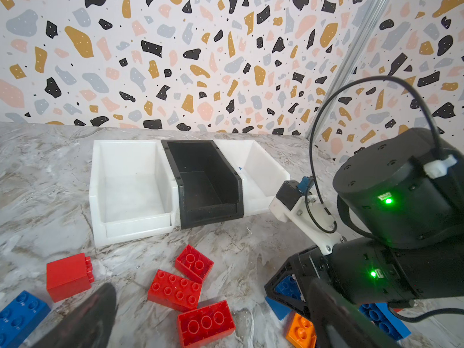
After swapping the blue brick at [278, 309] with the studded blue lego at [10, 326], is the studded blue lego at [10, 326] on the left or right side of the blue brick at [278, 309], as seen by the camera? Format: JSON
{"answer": "right"}
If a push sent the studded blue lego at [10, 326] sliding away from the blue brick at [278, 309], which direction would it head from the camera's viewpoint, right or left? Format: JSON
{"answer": "left"}
